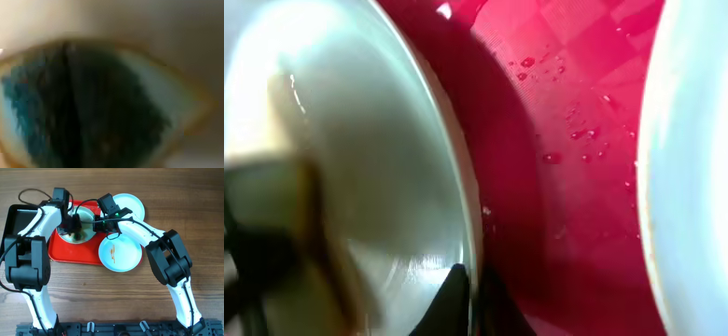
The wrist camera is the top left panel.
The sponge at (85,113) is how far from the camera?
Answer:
approximately 8.2 cm
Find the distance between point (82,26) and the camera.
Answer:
approximately 8.6 cm
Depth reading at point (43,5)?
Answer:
approximately 8.1 cm
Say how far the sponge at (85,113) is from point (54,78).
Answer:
approximately 1.1 cm
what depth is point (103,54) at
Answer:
approximately 8.6 cm
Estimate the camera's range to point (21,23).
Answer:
approximately 8.2 cm
